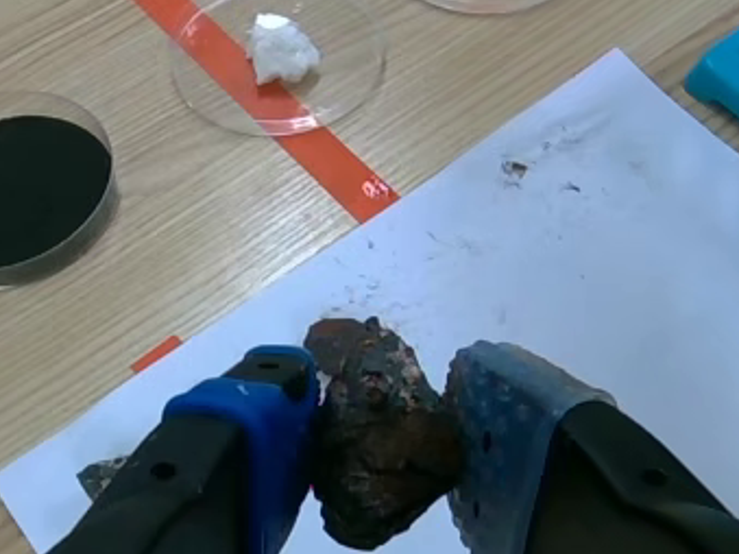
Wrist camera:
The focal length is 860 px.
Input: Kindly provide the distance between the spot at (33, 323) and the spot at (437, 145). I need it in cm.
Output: 17.1 centimetres.
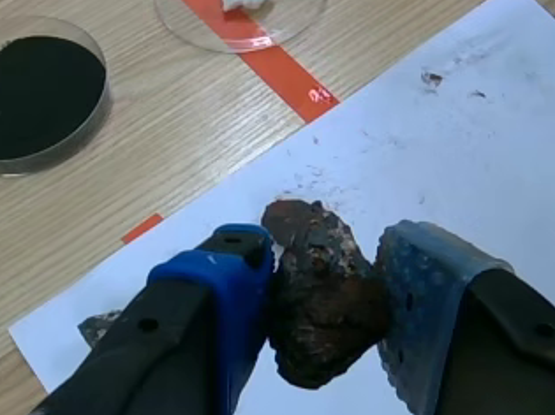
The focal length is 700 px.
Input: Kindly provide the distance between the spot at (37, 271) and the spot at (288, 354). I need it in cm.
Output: 18.3 centimetres.
